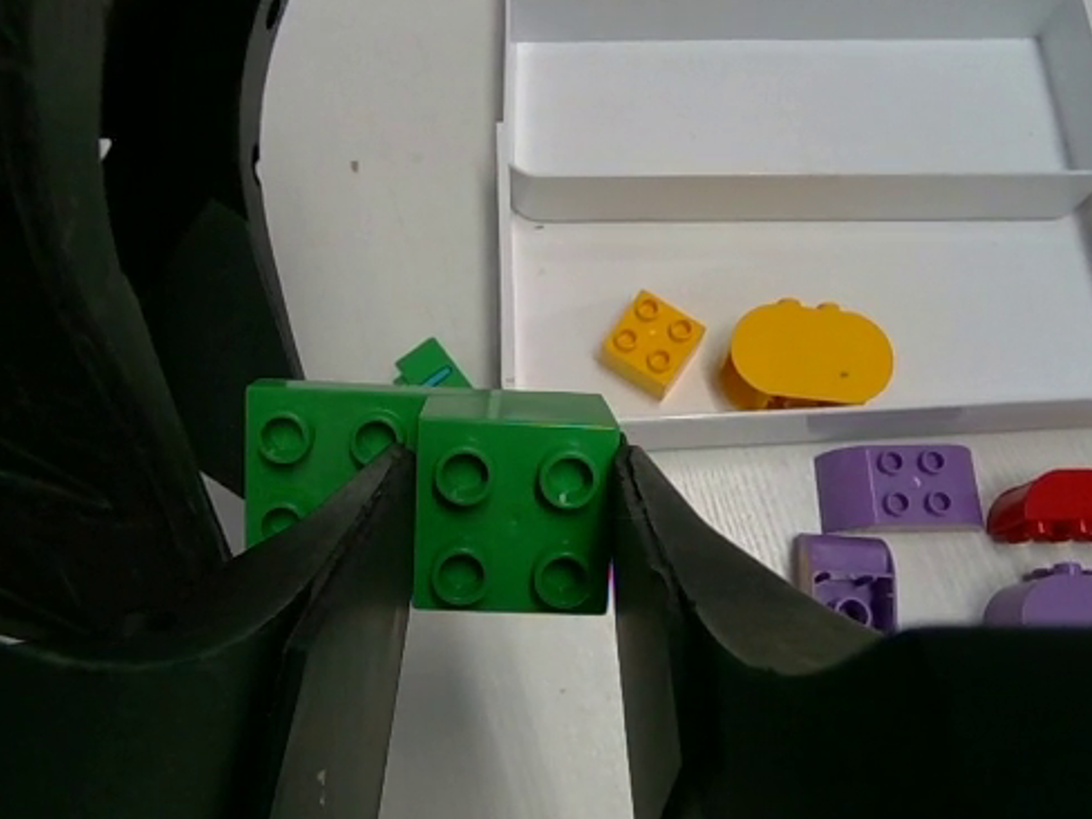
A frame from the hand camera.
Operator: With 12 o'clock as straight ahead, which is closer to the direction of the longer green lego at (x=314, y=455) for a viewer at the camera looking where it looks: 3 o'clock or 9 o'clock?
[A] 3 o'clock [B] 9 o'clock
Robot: [B]
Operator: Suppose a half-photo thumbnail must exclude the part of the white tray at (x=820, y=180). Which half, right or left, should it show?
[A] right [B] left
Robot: [B]
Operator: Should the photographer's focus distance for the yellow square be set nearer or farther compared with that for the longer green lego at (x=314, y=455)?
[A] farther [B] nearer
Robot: [A]
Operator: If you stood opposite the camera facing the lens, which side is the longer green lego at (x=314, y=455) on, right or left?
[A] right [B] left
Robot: [A]
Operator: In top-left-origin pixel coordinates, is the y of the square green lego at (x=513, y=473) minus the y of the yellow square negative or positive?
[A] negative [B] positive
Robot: [B]
